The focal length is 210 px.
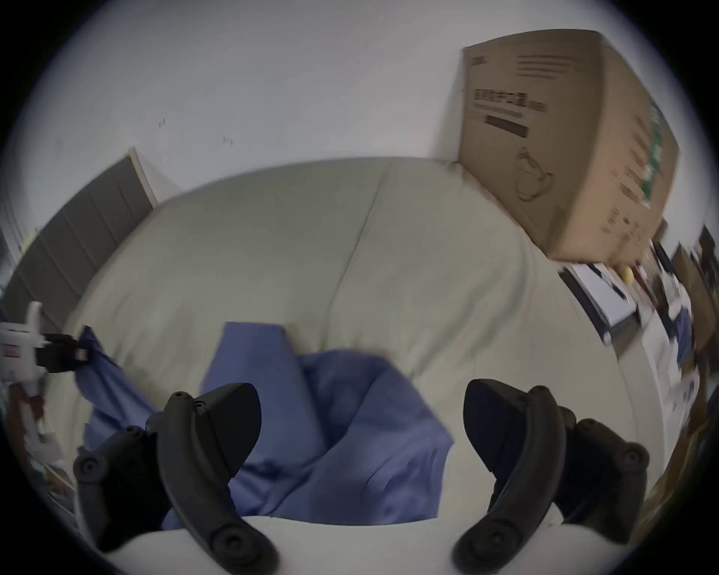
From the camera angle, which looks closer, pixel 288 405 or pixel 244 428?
pixel 244 428

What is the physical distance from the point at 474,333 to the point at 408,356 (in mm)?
90

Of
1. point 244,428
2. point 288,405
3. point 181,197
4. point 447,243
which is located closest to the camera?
point 244,428

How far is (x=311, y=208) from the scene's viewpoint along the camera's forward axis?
0.471 meters

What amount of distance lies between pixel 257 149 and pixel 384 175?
1.794ft

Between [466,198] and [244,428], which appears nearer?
[244,428]

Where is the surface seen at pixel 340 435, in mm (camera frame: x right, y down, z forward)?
(-18, 136, 166)

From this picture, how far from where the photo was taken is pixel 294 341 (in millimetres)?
241

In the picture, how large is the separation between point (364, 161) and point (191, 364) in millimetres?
821

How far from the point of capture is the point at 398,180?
56.7cm

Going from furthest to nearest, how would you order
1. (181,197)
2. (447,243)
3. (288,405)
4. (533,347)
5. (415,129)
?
1. (181,197)
2. (415,129)
3. (447,243)
4. (533,347)
5. (288,405)

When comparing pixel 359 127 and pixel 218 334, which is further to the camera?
pixel 359 127

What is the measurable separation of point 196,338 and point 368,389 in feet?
0.825

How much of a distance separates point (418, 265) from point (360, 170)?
0.505 metres

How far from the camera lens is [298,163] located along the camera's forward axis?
75.0 cm

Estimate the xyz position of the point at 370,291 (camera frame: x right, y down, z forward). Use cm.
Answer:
(1.5, 0.5, 28.8)

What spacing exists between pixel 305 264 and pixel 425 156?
720 millimetres

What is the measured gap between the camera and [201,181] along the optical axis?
753mm

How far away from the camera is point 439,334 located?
236 mm

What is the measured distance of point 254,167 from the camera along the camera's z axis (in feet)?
2.445

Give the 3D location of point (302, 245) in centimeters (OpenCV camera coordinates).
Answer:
(-10.2, -7.6, 37.0)

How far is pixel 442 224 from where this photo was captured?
0.396 m

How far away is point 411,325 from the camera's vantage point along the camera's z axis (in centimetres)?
24.8
